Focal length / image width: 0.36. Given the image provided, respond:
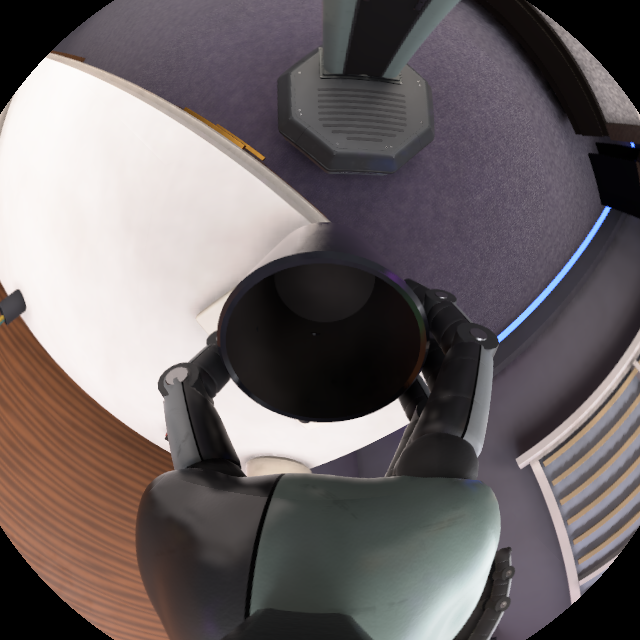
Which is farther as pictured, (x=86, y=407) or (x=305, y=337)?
(x=86, y=407)

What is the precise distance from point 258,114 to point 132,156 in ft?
2.725

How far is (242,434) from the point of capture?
1.229 feet

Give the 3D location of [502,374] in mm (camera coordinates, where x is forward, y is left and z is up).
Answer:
(1113, -1167, -349)

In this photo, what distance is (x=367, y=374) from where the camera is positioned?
0.129 metres

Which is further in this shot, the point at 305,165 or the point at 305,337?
the point at 305,165

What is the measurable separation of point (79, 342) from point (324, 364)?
50.3cm

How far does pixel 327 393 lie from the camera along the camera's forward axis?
0.128 meters

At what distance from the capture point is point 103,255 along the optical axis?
19.6cm

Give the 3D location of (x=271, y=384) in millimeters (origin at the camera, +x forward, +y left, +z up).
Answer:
(120, 26, -35)

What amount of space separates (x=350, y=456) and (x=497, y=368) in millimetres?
1253

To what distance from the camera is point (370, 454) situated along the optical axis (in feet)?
5.074

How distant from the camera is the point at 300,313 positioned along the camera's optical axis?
18.9 cm

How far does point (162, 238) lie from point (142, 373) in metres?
0.249

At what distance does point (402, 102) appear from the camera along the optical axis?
443mm

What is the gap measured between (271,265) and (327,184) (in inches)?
35.95

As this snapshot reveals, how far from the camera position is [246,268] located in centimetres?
21.5

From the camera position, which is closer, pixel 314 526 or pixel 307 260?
pixel 314 526

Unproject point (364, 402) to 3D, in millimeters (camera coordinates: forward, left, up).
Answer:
(115, -24, -44)

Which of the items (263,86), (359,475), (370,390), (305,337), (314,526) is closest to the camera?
(314,526)

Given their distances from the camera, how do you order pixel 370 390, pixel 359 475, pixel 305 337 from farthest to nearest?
pixel 359 475
pixel 305 337
pixel 370 390

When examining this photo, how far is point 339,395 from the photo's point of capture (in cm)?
12.6

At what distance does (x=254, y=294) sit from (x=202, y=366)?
0.050 metres
